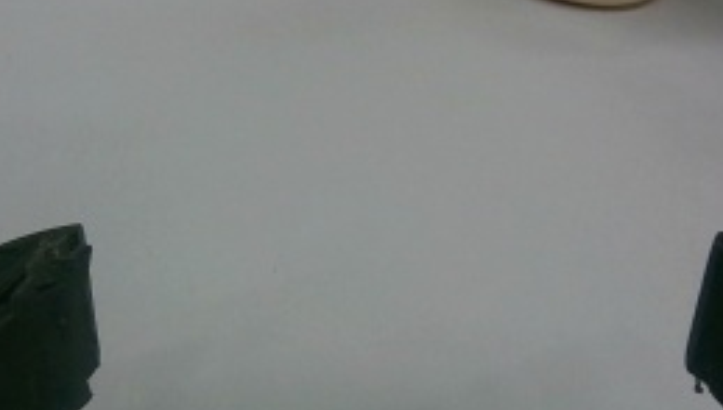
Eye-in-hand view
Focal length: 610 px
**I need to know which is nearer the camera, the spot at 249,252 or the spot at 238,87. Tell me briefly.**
Closer: the spot at 249,252

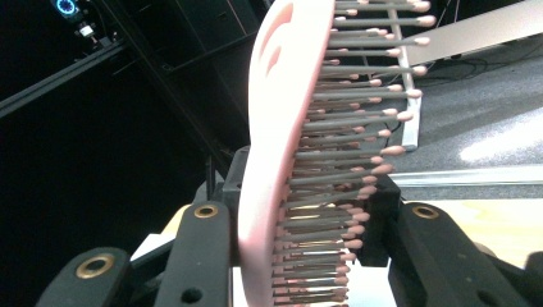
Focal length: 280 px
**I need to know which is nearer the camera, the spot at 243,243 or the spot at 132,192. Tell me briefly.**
Closer: the spot at 243,243

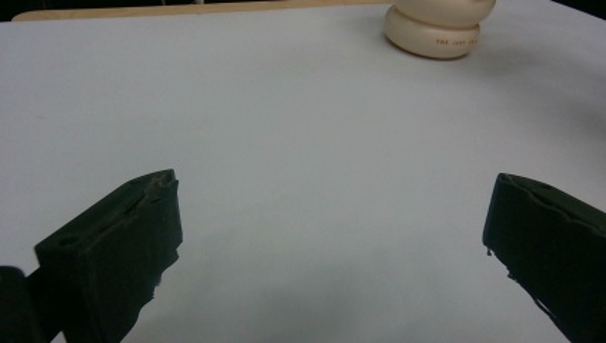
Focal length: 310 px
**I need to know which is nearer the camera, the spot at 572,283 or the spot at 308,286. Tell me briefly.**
Closer: the spot at 572,283

